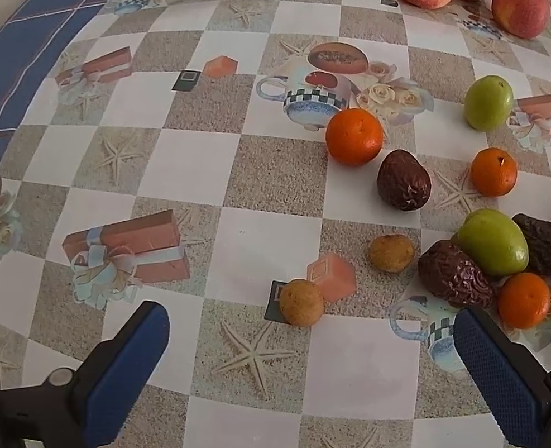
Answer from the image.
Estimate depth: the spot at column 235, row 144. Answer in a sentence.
It's roughly 248 mm from the lens.
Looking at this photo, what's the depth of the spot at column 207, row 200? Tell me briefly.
Looks like 231 mm.
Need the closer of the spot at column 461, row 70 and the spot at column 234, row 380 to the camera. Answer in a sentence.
The spot at column 234, row 380 is closest.
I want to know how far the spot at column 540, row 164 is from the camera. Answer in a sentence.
The depth is 229 mm.
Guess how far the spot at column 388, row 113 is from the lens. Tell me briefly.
About 253 mm.
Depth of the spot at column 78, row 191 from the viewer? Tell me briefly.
Depth: 240 mm.
